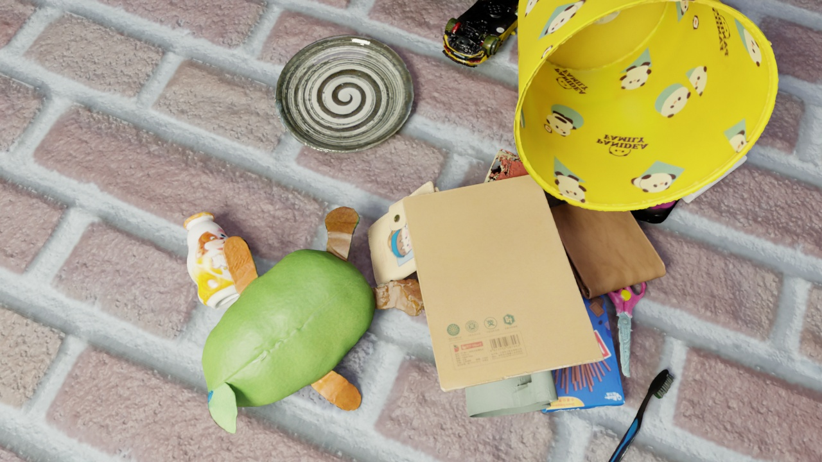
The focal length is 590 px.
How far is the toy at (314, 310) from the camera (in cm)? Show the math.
Edges: (344, 207), (344, 410)
Real size parallel to the image plane ≈ 21.5 cm
Size in pixels = 410 - 207 = 203 px
Distance from the camera = focal length * real size / size in pixels = 590 * 21.5 / 203 = 62.5 cm
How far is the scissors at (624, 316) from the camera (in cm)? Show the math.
Edges: (643, 282), (626, 377)
Real size parallel to the image plane ≈ 10.6 cm
Size in pixels = sqrt((643 - 626)^2 + (377 - 282)^2) = 97 px
Distance from the camera = focal length * real size / size in pixels = 590 * 10.6 / 97 = 64.5 cm
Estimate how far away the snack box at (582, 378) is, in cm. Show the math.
Edges: (584, 298), (584, 408)
Real size parallel to the image plane ≈ 12.1 cm
Size in pixels = 408 - 298 = 110 px
Distance from the camera = focal length * real size / size in pixels = 590 * 12.1 / 110 = 64.9 cm
